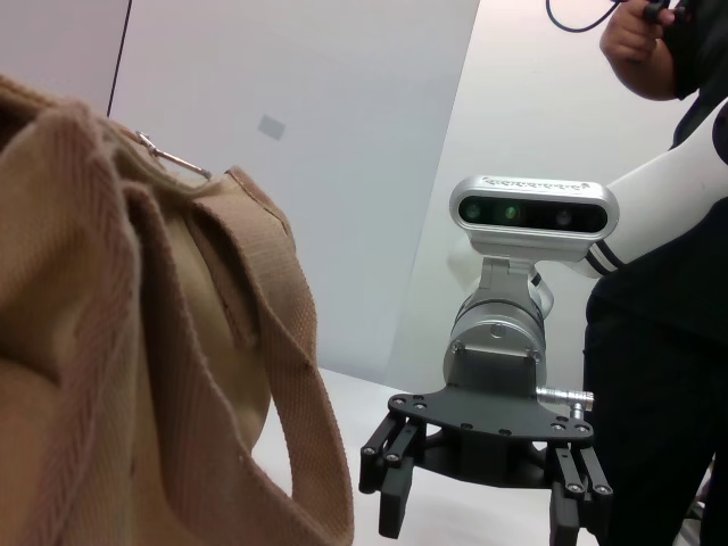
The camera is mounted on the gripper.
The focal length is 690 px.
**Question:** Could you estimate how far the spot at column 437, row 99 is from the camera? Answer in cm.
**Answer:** Around 80.2 cm.

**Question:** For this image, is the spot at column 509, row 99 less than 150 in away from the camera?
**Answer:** yes

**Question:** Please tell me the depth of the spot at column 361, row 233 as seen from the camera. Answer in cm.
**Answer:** Somewhere near 83.1 cm.

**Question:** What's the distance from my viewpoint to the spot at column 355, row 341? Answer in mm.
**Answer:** The depth is 852 mm.

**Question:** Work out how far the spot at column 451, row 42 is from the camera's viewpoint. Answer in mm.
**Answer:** It's roughly 793 mm from the lens.

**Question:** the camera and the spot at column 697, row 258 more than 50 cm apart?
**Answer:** yes

